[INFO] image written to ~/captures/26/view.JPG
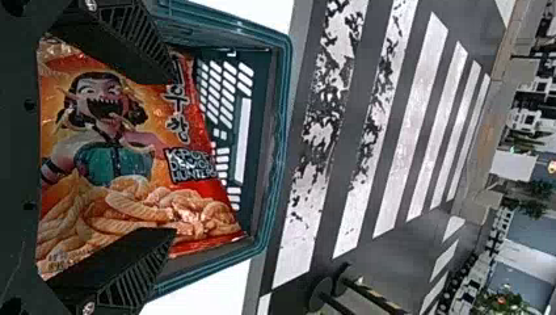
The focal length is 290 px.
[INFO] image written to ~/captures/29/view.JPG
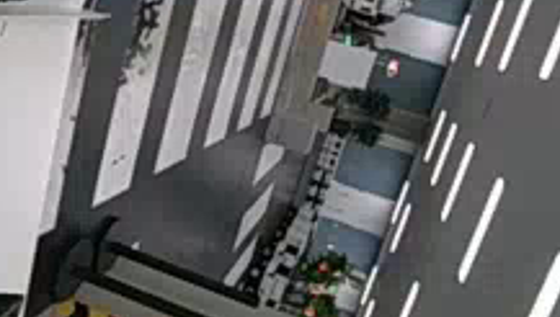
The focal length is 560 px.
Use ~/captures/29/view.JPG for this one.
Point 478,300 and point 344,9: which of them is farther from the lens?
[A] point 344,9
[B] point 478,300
A
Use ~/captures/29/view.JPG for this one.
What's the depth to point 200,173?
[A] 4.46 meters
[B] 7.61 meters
A
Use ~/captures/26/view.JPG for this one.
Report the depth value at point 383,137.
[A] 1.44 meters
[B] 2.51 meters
B
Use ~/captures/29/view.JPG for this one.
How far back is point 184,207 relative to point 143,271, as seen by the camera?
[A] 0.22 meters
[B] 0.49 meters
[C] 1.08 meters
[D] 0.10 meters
C
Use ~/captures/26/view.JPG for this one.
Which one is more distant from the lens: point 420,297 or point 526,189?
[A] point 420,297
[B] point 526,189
B
